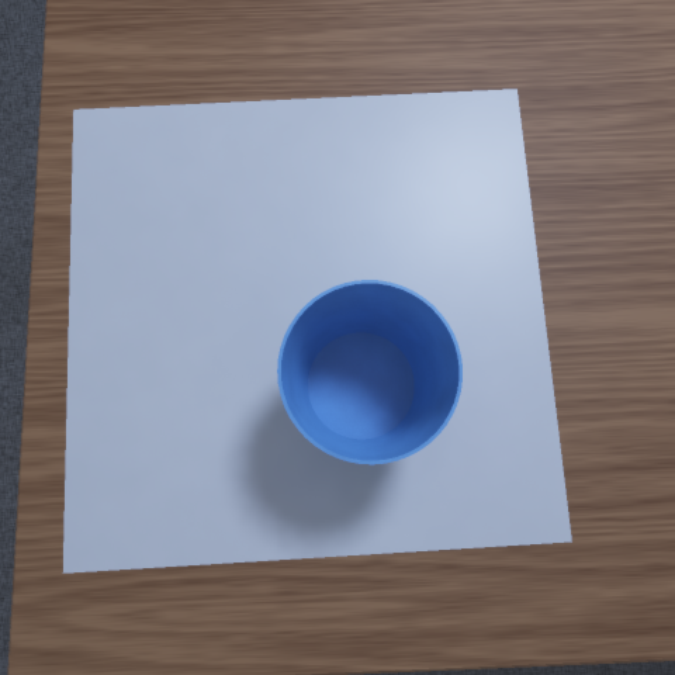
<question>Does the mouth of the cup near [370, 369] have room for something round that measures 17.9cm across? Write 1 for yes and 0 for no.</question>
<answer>0</answer>
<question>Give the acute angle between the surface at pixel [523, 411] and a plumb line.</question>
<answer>about 90°</answer>
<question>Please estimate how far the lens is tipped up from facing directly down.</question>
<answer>about 10°</answer>
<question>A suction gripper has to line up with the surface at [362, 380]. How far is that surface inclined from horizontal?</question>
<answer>about 0°</answer>
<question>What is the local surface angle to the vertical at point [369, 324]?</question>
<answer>about 7°</answer>
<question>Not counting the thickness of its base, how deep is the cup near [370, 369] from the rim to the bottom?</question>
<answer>about 8.7cm</answer>
